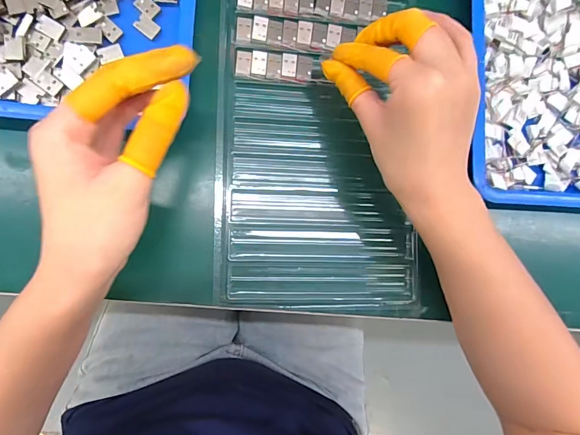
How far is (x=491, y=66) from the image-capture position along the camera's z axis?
0.331 meters

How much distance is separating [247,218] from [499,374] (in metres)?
0.227

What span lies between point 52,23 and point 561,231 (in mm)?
451

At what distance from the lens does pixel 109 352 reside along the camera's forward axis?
0.426 m

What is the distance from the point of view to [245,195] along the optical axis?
29.6 centimetres

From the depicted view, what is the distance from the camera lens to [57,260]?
0.185 metres

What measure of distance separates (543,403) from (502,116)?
22.5 centimetres

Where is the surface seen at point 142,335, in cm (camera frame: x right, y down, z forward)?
(-17.0, 13.5, 42.6)

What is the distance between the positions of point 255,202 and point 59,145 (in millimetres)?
150

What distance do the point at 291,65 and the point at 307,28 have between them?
0.114 feet

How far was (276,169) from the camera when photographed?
1.000 feet

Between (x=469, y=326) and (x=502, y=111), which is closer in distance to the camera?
(x=469, y=326)

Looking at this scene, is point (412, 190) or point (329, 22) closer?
point (412, 190)

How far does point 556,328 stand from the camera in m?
0.279

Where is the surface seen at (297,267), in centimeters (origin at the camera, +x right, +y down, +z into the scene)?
(0.5, 3.9, 29.8)

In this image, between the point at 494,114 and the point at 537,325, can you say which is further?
the point at 494,114

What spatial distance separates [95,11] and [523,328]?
38.4 cm

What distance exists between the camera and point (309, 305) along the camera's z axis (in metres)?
0.301

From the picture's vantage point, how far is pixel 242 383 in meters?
0.419

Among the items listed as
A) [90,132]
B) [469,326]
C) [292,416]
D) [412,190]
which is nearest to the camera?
[90,132]

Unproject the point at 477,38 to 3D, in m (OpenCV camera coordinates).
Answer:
(0.154, -0.149, 0.324)

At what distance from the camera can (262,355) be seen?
45.9cm

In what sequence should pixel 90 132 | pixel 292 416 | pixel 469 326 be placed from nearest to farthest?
pixel 90 132 < pixel 469 326 < pixel 292 416
